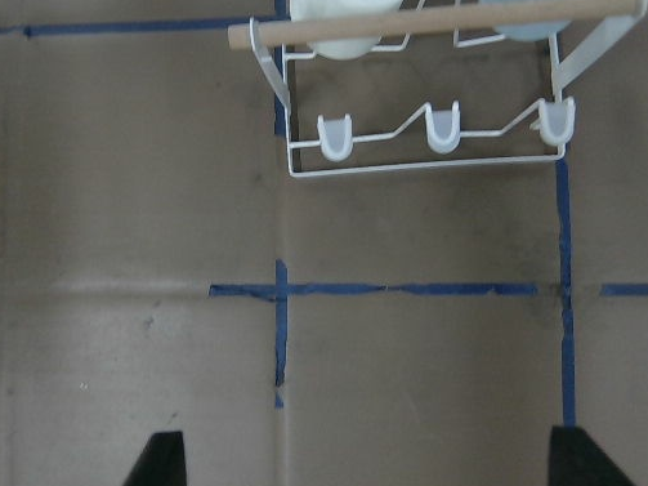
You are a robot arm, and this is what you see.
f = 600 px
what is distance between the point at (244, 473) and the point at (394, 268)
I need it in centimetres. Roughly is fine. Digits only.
22
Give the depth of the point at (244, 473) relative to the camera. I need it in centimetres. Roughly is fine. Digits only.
52
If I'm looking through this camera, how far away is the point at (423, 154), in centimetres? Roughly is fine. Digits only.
51
